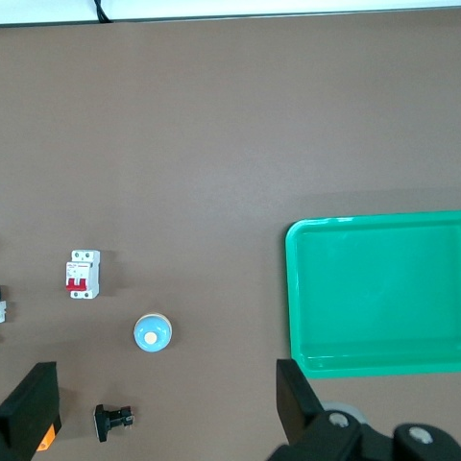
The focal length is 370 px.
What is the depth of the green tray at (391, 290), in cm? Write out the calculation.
Real size ≈ 26.1 cm
Opposite edges: (386, 215), (394, 372)
Size in pixels = √((394 - 386)² + (372 - 215)²) = 157 px
Distance from the camera = focal length · real size / size in pixels = 370 · 26.1 / 157 = 61.5 cm
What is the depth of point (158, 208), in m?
0.640
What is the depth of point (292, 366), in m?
0.140
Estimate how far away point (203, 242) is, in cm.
63.9
